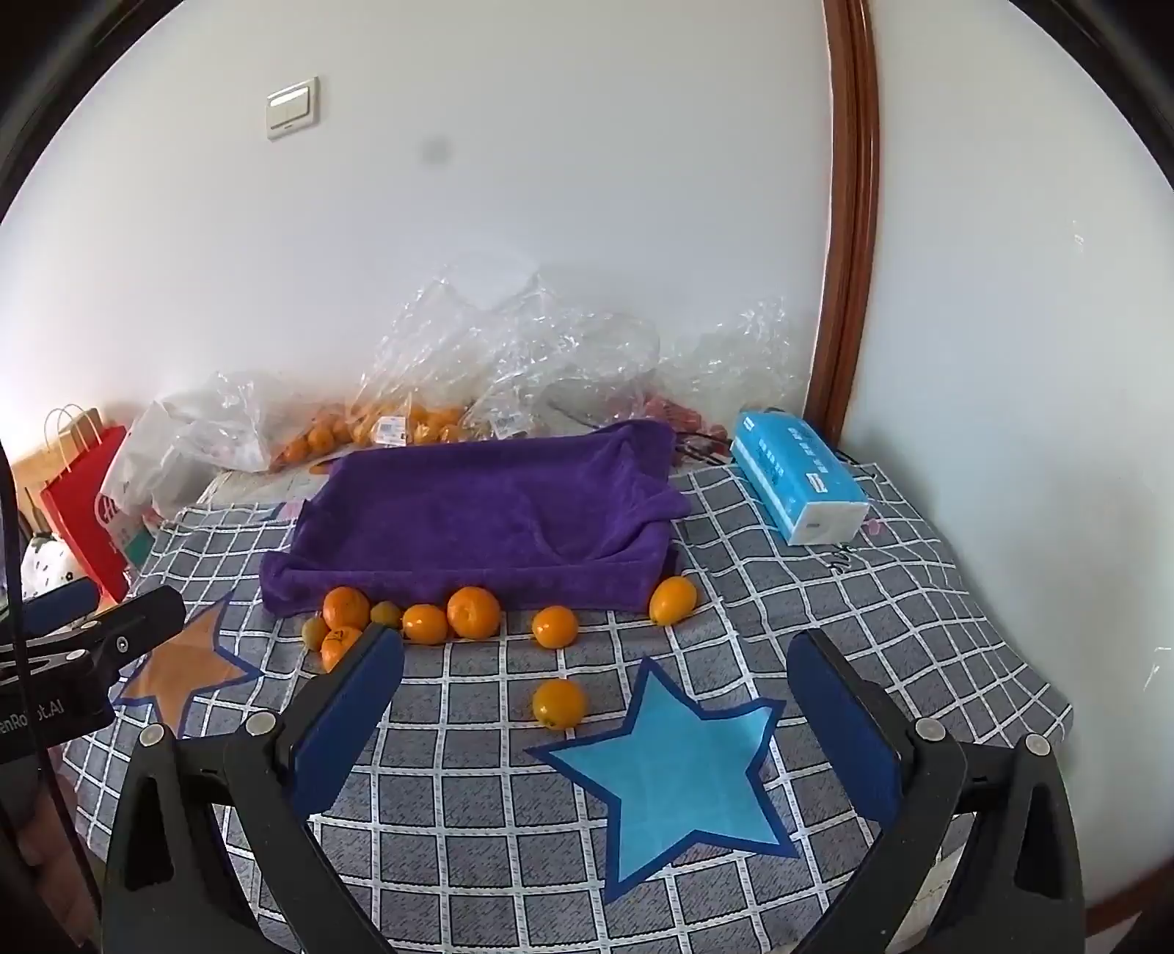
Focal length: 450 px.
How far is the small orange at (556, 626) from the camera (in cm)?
33.0
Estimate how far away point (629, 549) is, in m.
0.372
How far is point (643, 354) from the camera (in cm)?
46.4
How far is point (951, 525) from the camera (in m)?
0.426
